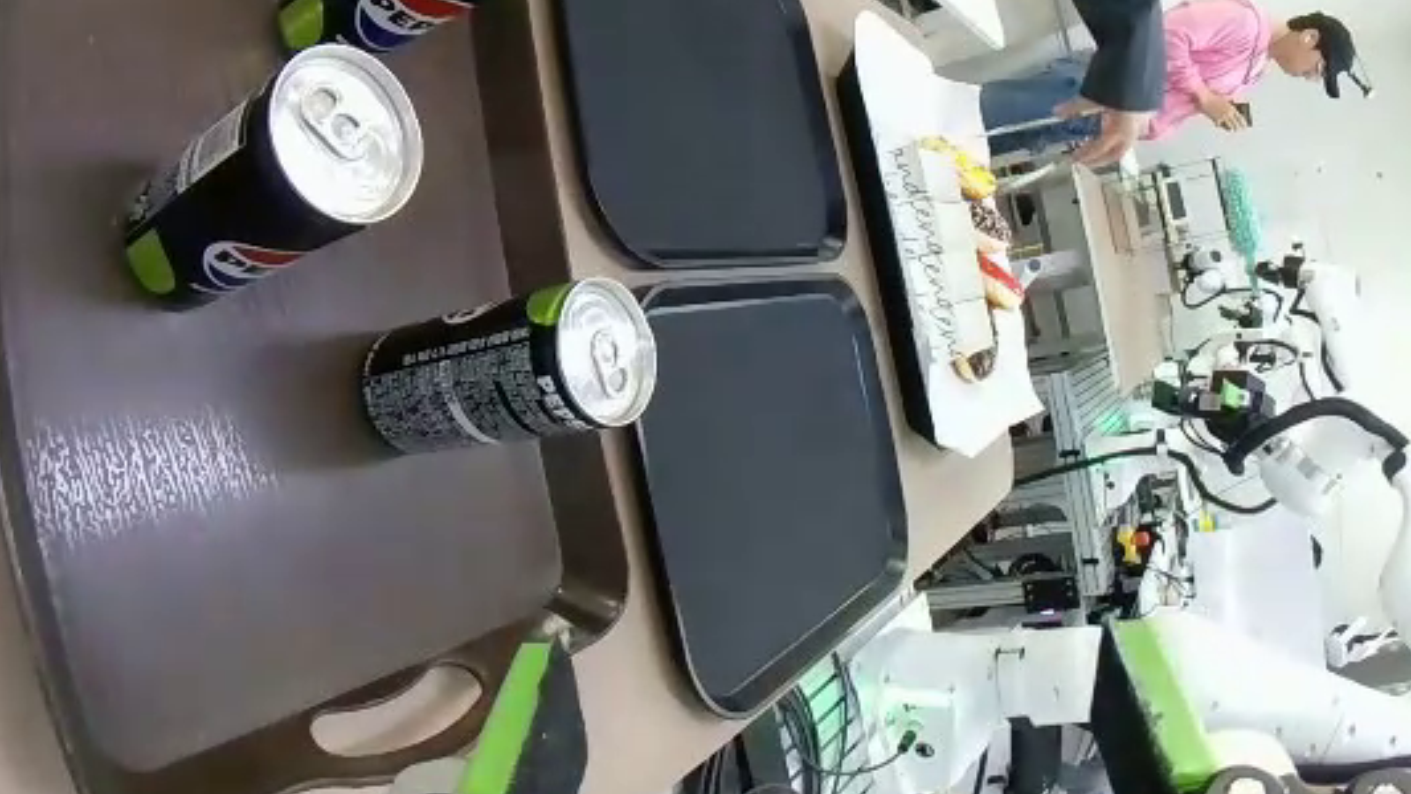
Determine whether the drink can located at (559, 358) is narrower than 0.76 inches. True or false?
false
